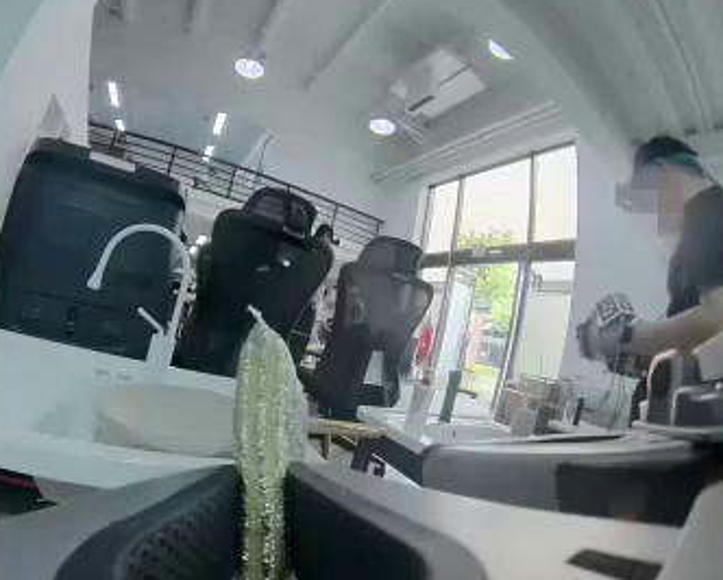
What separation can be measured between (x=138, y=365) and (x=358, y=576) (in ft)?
2.585

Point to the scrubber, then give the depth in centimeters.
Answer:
[268,504], 8.8 centimeters

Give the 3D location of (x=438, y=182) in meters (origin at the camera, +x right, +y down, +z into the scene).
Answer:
(1.753, -2.354, 7.349)

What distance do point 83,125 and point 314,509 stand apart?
12.538ft

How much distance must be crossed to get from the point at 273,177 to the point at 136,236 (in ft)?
18.584

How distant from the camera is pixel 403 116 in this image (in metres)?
6.356

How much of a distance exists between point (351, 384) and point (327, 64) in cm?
590.3

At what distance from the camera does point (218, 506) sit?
2.98 inches

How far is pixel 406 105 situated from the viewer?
5.797 m

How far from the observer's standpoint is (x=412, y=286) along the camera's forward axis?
1599 mm

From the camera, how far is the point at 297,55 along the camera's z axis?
5.233m

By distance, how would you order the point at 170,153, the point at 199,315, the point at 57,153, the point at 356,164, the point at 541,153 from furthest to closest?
the point at 356,164 > the point at 541,153 > the point at 170,153 > the point at 199,315 > the point at 57,153

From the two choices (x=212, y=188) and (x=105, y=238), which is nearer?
(x=105, y=238)

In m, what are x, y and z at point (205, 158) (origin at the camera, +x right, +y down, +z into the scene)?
(-2.686, -2.463, 5.273)

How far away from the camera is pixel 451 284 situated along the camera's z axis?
6.549 metres

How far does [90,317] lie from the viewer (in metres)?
0.689

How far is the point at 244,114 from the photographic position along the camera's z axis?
5.453m

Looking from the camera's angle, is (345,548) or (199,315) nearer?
(345,548)
